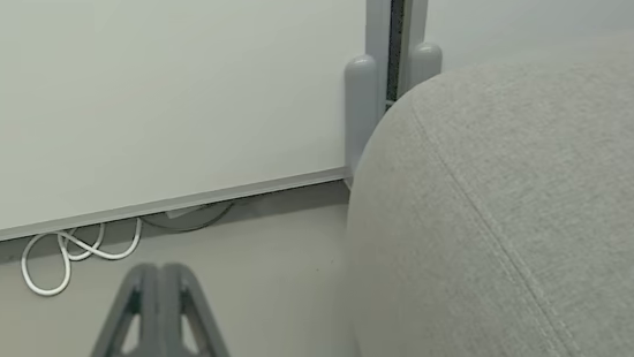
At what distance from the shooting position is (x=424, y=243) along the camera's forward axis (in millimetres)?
376

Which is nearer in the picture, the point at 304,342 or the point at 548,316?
the point at 548,316

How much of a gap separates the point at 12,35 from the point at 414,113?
479mm

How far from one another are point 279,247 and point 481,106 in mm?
466

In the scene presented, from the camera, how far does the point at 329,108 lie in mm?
802

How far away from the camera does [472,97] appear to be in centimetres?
43.9

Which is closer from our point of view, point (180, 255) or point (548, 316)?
point (548, 316)

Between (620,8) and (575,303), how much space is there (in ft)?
2.131

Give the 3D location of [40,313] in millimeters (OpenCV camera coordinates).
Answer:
(-386, 189, 728)

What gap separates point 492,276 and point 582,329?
0.180 feet

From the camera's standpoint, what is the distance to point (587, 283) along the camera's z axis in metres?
0.287

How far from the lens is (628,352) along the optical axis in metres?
0.255

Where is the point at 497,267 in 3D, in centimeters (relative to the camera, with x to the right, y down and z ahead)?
(9.0, 4.7, 32.0)

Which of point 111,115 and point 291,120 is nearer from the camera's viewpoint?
point 111,115

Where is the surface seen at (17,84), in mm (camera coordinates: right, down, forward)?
(-372, -125, 665)

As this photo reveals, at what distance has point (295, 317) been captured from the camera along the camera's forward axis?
0.728 meters

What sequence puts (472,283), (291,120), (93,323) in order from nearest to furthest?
(472,283), (93,323), (291,120)

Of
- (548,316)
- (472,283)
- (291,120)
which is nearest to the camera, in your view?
(548,316)

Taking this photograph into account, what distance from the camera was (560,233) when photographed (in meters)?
0.314

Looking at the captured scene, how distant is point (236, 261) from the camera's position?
81.5 centimetres

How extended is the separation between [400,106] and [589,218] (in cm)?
19.9

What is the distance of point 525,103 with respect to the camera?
41.2cm

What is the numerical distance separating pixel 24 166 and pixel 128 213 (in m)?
0.166
